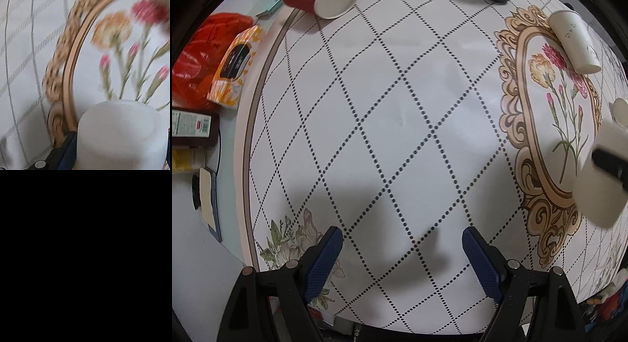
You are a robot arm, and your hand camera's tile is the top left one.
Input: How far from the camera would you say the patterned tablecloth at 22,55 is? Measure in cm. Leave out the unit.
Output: 21.1
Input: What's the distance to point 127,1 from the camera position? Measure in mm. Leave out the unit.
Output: 174
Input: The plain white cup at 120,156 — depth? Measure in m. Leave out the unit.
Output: 0.075
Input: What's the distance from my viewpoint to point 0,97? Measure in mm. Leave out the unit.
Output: 219
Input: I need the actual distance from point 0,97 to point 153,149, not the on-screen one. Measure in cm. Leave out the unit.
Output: 22.8
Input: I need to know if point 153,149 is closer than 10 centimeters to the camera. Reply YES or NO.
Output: YES.
